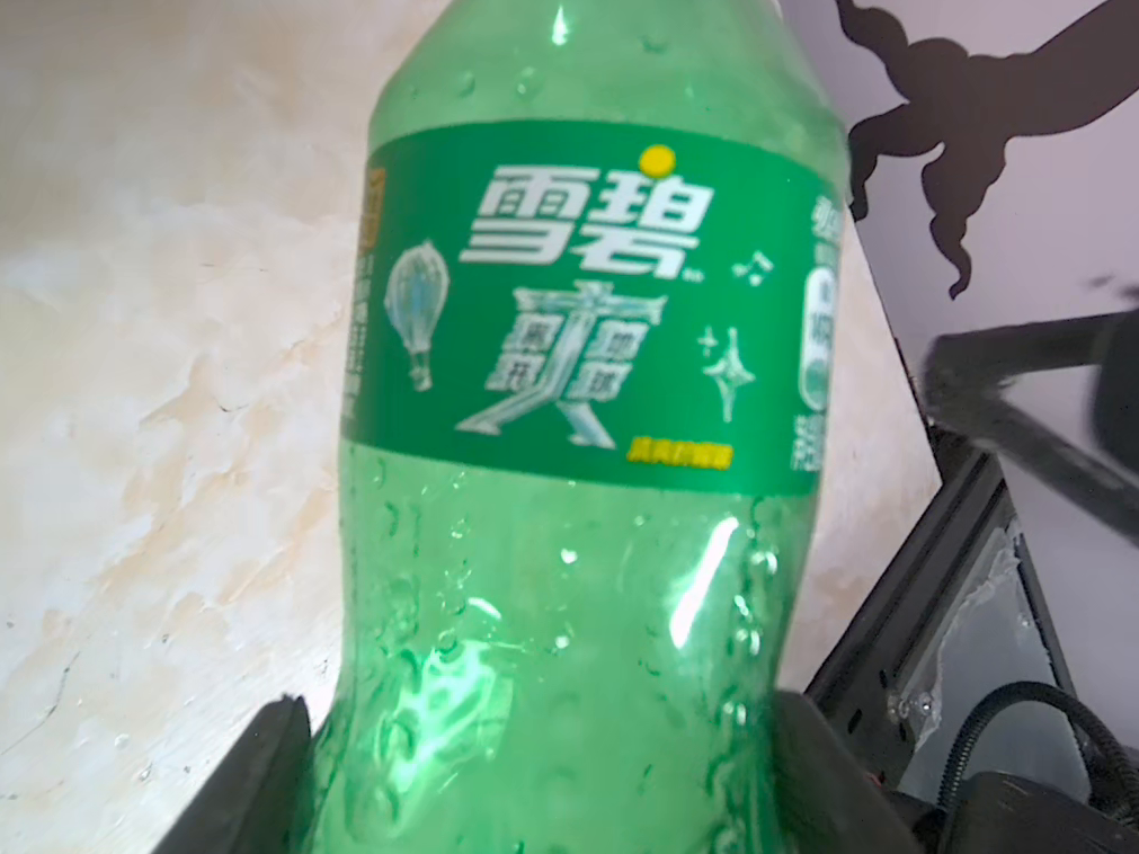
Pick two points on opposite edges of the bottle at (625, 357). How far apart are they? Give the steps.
Real size ~ 4.9 cm
Endpoints: (352, 338), (828, 372)
Apparent size = sqrt((828 - 352)**2 + (372 - 338)**2) = 477 px
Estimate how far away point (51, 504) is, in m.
0.223
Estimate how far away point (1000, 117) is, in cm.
48.8
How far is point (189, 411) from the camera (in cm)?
24.8
